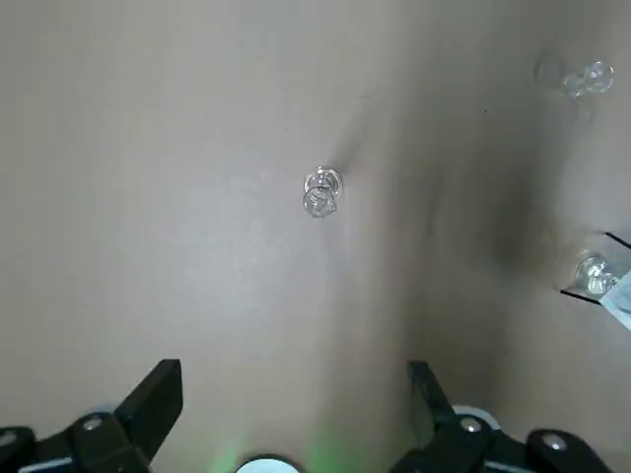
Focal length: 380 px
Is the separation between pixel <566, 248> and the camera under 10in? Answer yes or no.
No

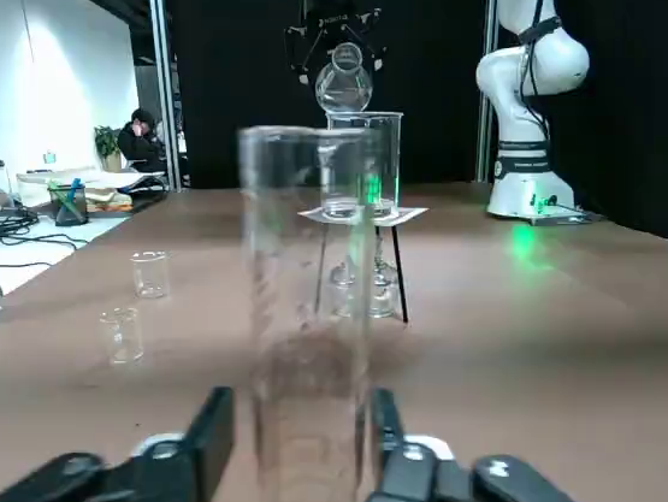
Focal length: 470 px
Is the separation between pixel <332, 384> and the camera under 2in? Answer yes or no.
No

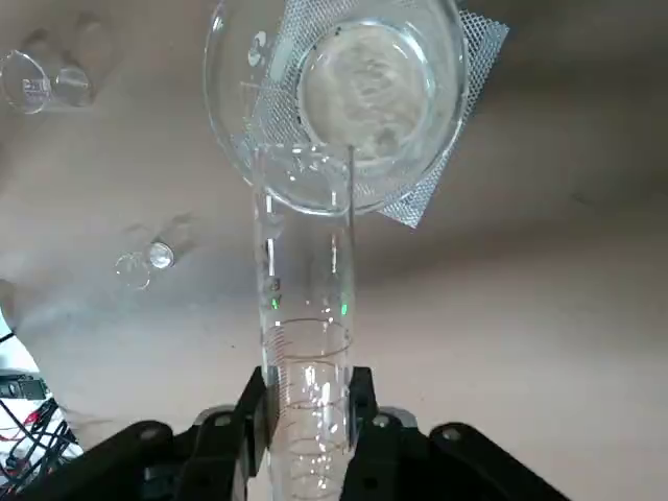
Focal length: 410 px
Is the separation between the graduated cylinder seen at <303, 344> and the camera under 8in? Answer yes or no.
Yes

